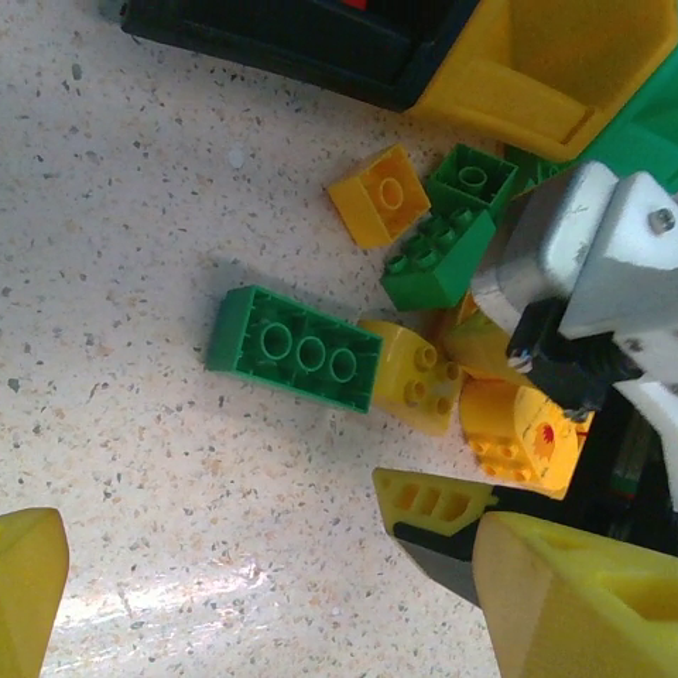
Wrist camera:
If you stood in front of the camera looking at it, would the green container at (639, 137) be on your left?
yes

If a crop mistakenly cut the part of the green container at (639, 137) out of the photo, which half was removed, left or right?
right

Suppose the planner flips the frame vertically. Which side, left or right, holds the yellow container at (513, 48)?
right

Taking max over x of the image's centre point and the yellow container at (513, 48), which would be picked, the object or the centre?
the object

